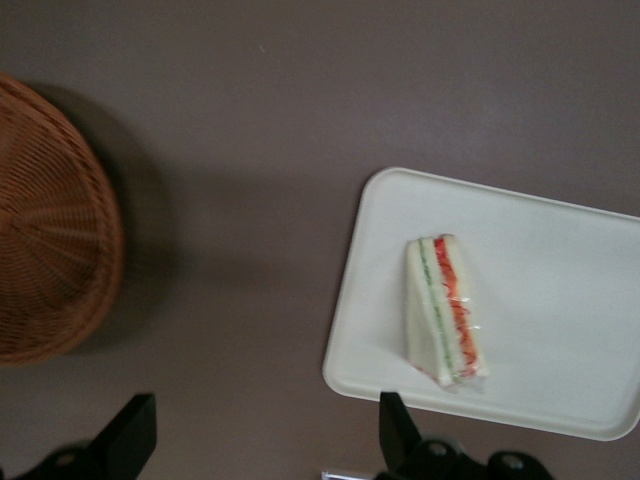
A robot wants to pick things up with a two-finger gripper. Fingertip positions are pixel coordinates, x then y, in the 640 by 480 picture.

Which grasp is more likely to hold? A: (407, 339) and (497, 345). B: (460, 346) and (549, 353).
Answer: A

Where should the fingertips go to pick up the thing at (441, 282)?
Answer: [[410, 372], [487, 365]]

